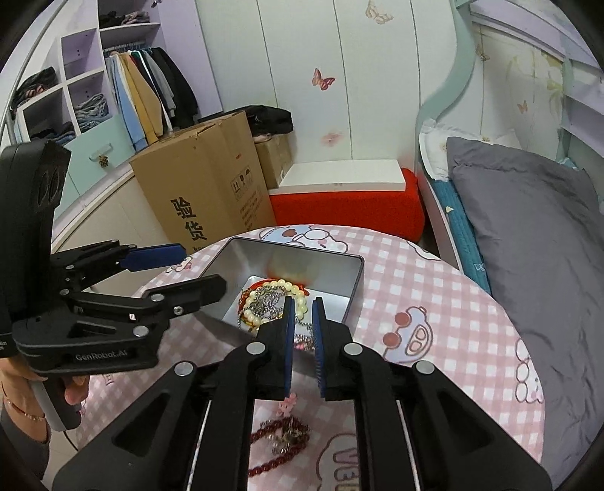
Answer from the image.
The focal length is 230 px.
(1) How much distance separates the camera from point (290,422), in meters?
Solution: 0.149 meters
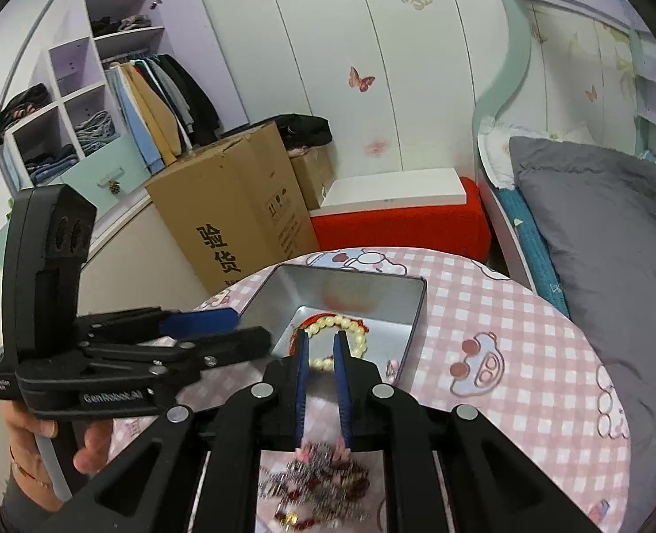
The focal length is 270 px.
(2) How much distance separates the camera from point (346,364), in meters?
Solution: 0.094 meters
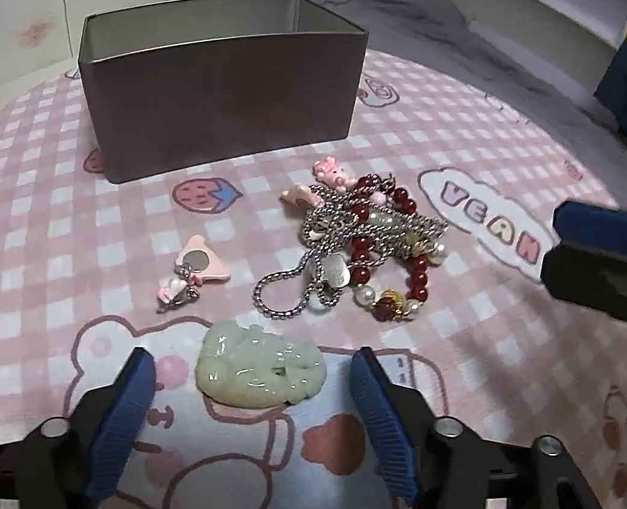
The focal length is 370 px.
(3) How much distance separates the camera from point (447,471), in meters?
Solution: 0.065 meters
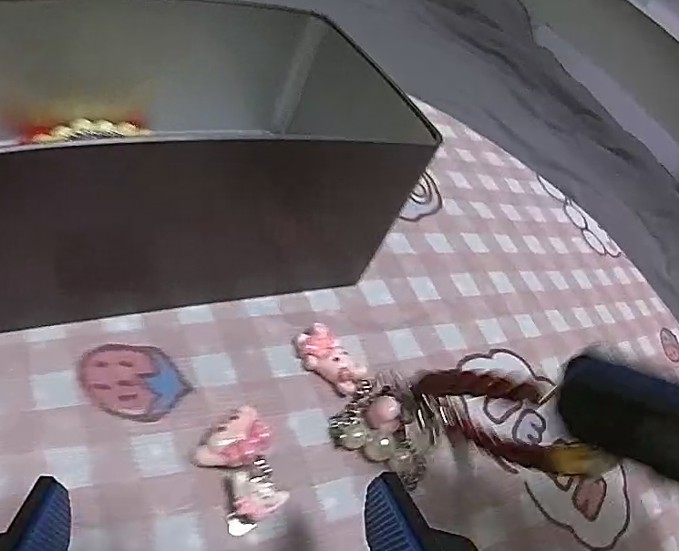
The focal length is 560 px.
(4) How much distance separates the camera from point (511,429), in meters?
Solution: 0.197 meters
